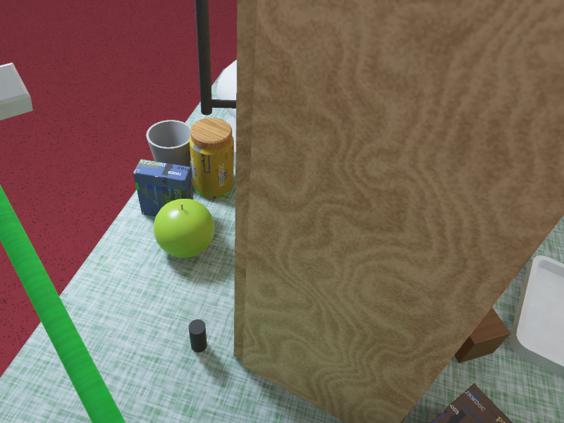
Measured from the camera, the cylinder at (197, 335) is 51.2 cm away.
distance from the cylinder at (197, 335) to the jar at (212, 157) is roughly 25.0 cm
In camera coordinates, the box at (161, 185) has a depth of 62.6 cm.
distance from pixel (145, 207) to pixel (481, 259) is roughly 50.5 cm
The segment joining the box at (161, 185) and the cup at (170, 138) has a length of 12.3 cm.
